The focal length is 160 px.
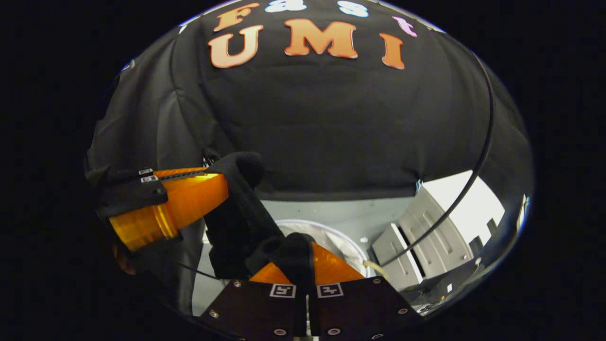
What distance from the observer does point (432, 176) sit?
1054 mm

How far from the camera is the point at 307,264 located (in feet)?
0.311

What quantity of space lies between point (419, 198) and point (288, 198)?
2.917 feet

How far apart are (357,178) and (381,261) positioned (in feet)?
2.221

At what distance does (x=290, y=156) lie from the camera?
0.930m

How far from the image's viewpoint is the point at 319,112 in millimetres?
755

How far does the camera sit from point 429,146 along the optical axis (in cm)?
86.7

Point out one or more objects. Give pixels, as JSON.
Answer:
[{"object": "hamper", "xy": [332, 236]}, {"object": "white drawer cabinet", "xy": [426, 246]}]

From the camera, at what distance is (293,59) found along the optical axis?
54.6 cm

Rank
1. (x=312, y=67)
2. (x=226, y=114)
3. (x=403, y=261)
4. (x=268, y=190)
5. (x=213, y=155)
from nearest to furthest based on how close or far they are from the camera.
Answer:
(x=403, y=261)
(x=312, y=67)
(x=226, y=114)
(x=213, y=155)
(x=268, y=190)

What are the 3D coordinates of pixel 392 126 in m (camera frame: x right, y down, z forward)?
(0.561, -0.343, 0.807)

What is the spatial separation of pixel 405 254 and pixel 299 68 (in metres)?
1.087

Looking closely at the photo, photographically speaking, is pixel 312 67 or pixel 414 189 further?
pixel 414 189

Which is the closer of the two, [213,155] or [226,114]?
[226,114]

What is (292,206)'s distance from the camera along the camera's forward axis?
1.106 meters

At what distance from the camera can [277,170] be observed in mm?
999

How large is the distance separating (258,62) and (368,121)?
72.0cm

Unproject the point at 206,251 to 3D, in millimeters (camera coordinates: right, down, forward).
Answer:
(-668, 599, 753)
